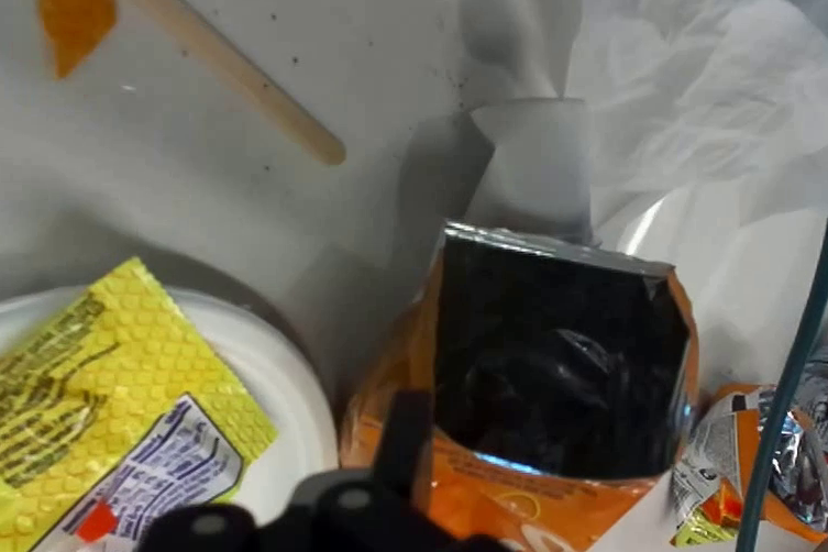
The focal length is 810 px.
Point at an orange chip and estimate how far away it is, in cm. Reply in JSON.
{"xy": [76, 20], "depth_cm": 16.5}
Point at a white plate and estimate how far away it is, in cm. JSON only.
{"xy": [300, 409], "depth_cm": 22.9}
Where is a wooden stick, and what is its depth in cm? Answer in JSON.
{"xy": [225, 52], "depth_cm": 19.1}
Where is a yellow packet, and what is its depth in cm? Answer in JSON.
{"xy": [50, 420], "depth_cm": 17.7}
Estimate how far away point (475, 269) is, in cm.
21.2
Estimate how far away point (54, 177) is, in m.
0.173
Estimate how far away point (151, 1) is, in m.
0.175
